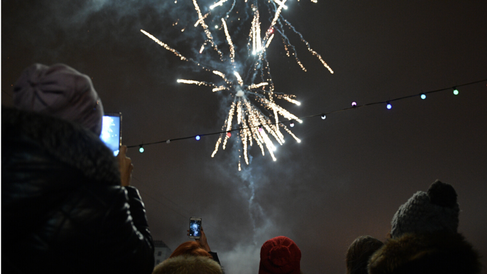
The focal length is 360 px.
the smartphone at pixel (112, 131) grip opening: 2.4 inches.
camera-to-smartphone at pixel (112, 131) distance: 42.9 inches.
